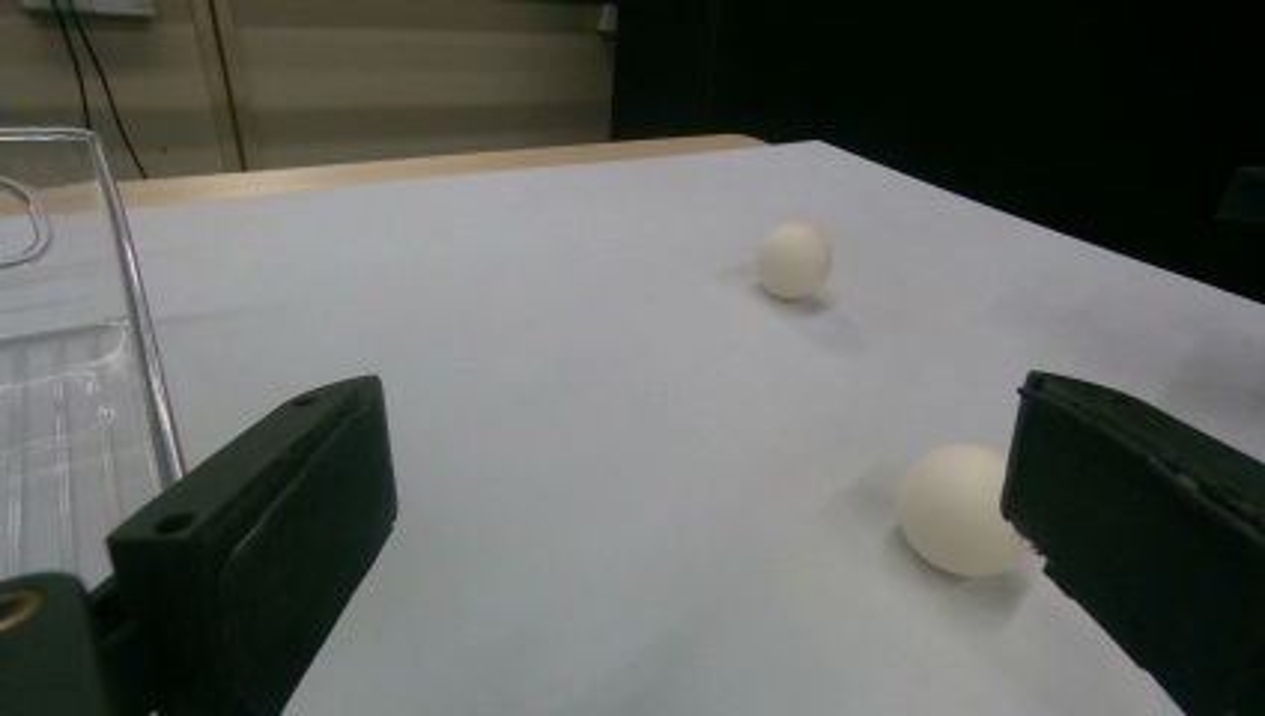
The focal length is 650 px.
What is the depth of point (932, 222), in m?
0.492
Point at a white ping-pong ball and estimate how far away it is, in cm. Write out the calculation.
Position in the image: (959, 532)
Edge pixels: (940, 450), (974, 573)
Span in pixels = √((974 - 940)² + (573 - 450)²) = 128 px
Physical span ≈ 3.6 cm
Depth = focal length × physical span / span in pixels = 650 × 3.6 / 128 = 18.3 cm
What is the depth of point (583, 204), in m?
0.417
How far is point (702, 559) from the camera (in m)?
0.191
